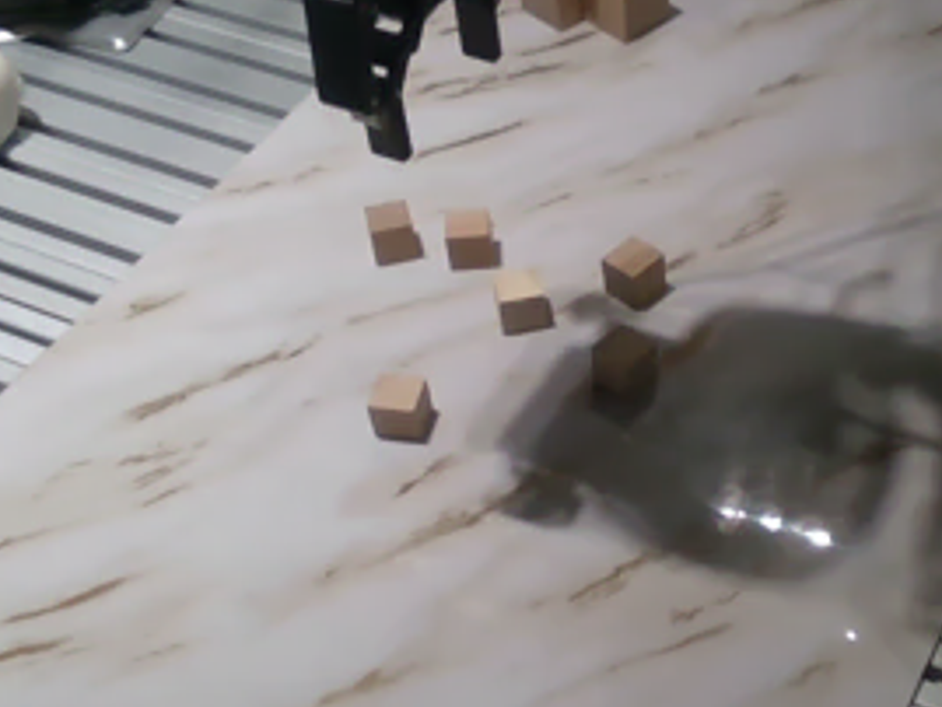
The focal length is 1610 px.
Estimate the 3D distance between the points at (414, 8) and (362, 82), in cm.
4.5
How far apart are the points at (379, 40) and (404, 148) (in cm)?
5.8
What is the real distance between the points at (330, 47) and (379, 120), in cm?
5.2
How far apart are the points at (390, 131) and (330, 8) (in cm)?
8.0
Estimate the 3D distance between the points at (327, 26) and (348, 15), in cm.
1.5
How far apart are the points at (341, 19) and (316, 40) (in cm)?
2.1
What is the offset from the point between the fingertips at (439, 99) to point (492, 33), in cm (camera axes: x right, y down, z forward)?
2.6, -3.7, 1.0
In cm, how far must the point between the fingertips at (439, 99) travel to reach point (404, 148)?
5.1
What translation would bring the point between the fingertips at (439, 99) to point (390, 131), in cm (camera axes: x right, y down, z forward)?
-1.8, 2.5, -4.6
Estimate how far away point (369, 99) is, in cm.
75.5
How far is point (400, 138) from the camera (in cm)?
79.6
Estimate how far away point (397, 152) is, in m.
0.80
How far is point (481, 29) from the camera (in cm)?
84.9
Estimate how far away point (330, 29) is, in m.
0.73
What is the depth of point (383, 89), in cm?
76.7
